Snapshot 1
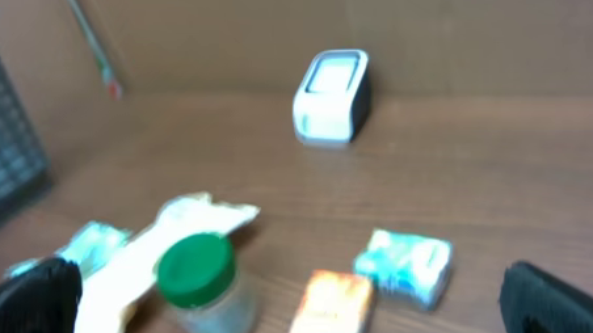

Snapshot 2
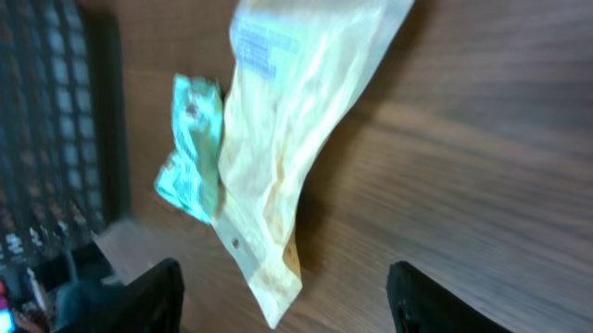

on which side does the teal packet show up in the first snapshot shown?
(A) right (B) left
(A)
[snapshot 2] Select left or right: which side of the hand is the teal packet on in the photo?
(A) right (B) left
(B)
